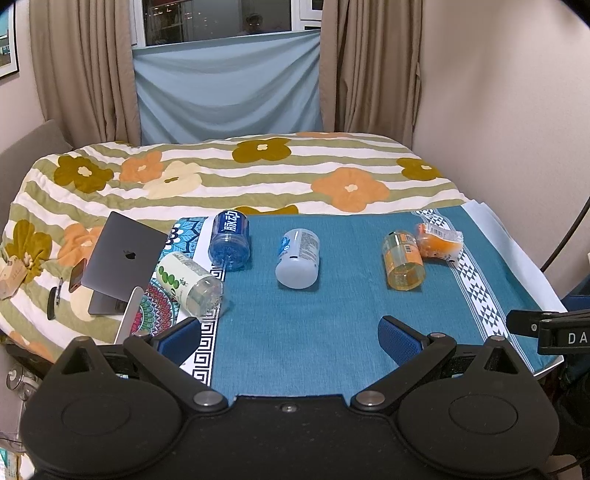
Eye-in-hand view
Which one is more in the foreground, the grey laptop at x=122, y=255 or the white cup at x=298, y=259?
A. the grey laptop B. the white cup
B
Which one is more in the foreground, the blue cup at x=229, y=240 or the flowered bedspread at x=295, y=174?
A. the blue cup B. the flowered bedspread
A
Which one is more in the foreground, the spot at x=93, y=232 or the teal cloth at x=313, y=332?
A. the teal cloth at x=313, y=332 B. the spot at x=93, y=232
A
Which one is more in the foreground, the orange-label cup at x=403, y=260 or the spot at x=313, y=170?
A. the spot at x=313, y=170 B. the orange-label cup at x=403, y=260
B
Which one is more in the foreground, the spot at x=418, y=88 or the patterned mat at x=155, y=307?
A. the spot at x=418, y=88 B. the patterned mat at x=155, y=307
B
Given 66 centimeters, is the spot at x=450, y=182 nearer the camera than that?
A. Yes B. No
B
